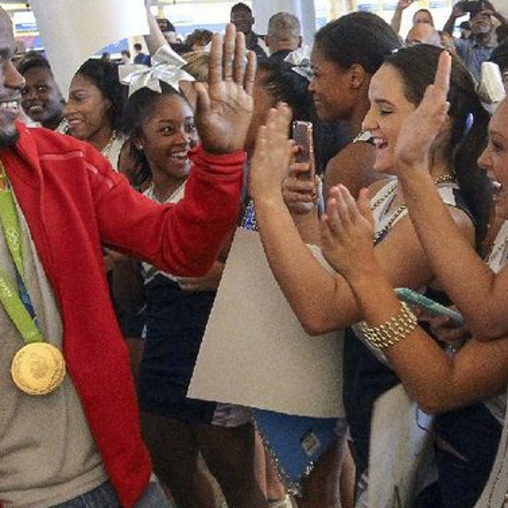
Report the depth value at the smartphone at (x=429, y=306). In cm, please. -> 223 cm
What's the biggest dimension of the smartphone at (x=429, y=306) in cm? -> 12 cm
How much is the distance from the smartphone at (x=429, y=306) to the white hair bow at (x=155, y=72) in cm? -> 133 cm
